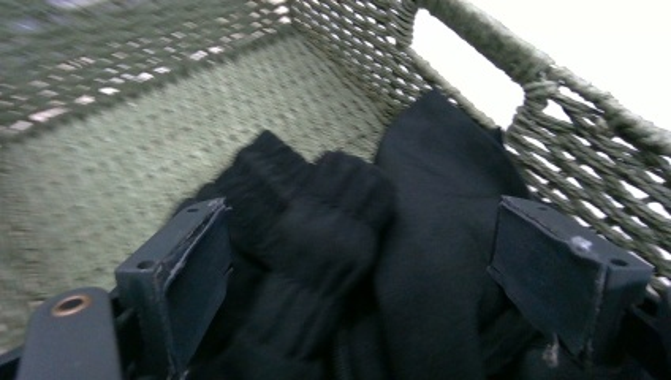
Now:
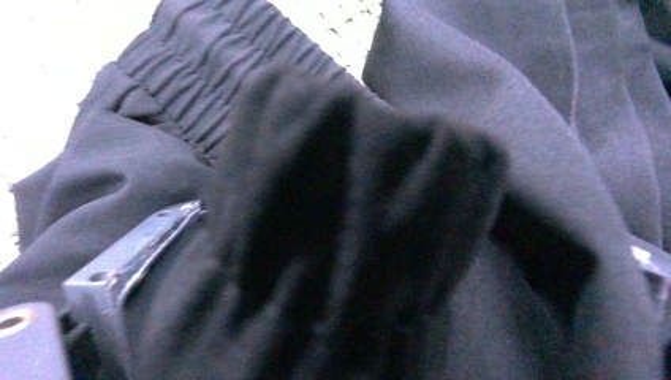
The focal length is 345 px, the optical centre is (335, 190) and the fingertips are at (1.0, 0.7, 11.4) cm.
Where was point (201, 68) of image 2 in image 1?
[246, 172]
